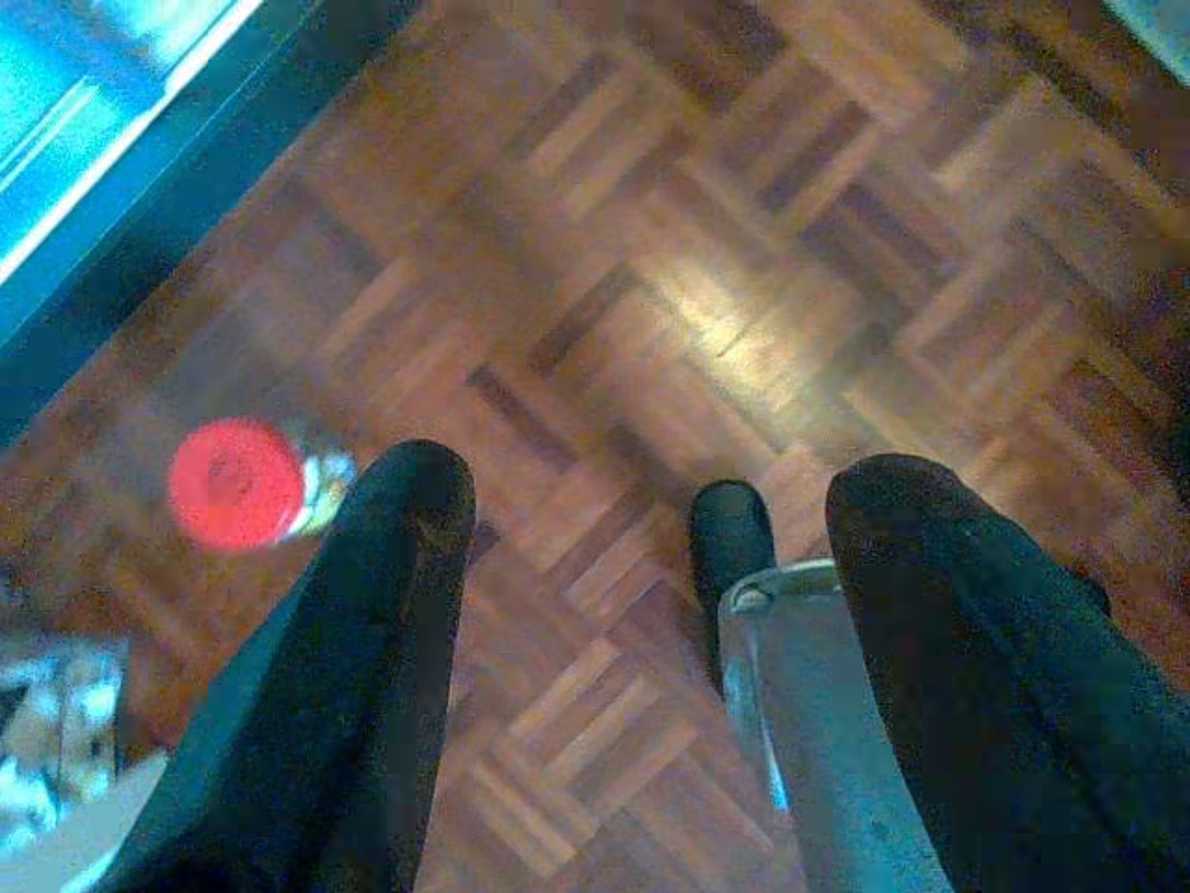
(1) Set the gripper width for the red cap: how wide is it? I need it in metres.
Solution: 0.10 m
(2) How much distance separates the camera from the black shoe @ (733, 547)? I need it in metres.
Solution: 0.61 m
